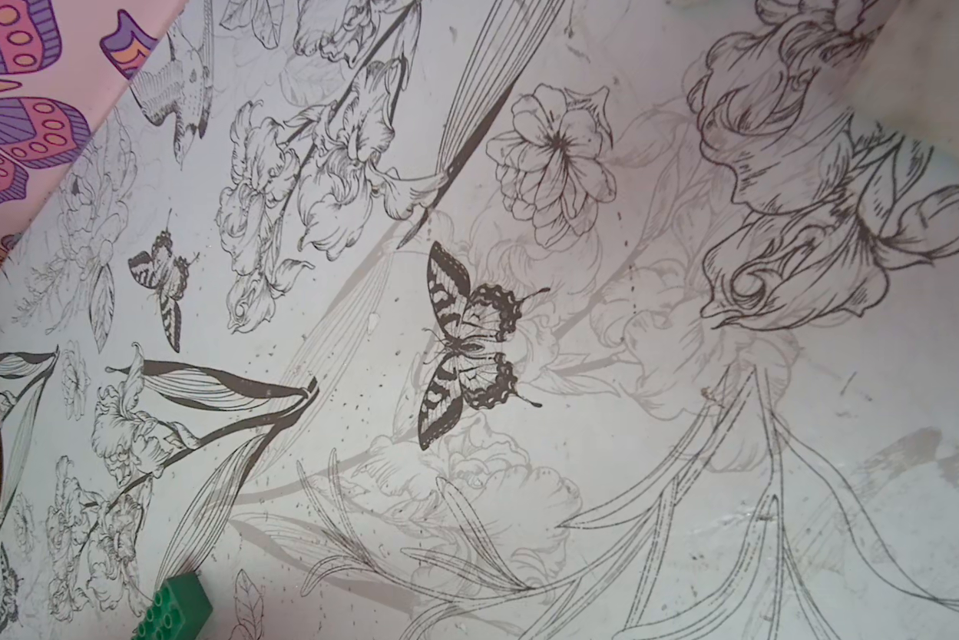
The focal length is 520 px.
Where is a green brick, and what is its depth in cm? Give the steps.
Position in the image: (166, 631)
Endpoints: (147, 610), (195, 638)
Span in pixels = sqrt((195 - 147)^2 + (638 - 610)^2) = 56 px
Real span ≈ 3.6 cm
Distance = focal length * real span / span in pixels = 520 * 3.6 / 56 = 33.4 cm
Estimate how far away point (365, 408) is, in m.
0.272
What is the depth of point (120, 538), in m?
0.414
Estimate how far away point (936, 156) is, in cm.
15.1
